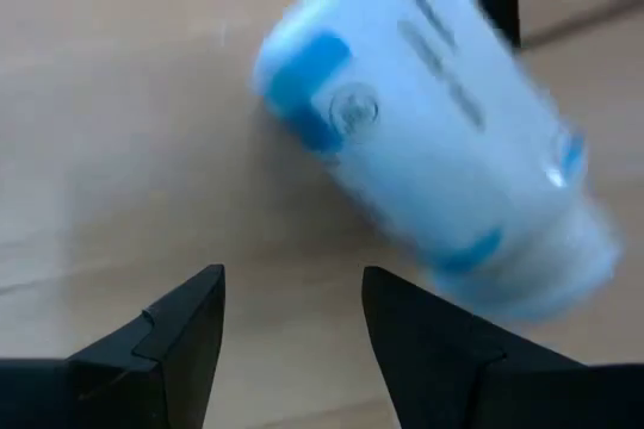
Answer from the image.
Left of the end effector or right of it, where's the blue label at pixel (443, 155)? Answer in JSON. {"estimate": "right"}
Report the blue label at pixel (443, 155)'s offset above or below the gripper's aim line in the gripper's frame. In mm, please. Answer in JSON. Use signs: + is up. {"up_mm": 42}
